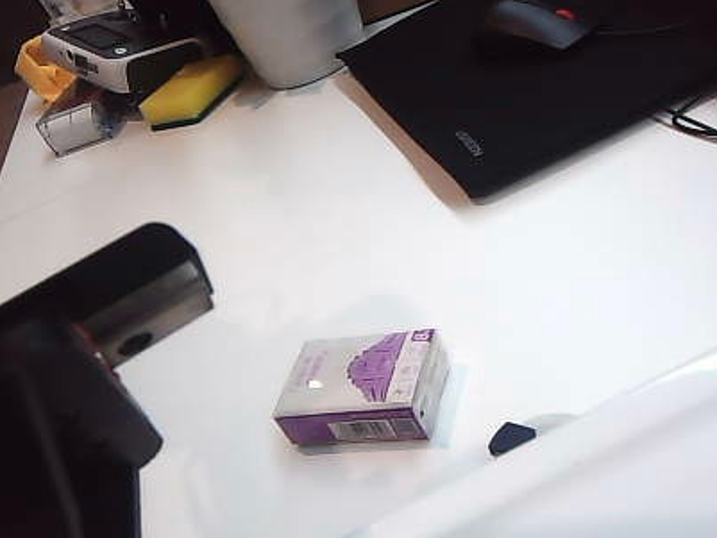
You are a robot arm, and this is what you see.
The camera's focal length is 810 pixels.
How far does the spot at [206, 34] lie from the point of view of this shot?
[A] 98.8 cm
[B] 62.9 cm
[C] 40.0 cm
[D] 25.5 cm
[A] 98.8 cm
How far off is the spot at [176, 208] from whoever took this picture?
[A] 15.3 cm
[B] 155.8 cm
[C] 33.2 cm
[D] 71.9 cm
[D] 71.9 cm
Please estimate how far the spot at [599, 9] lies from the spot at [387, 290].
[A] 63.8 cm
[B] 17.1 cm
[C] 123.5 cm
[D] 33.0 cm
[D] 33.0 cm
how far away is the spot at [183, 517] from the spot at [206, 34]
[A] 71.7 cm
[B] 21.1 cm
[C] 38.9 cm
[A] 71.7 cm
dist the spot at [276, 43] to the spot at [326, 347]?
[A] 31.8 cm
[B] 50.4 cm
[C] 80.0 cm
[B] 50.4 cm
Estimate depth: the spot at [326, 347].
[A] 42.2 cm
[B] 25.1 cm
[A] 42.2 cm
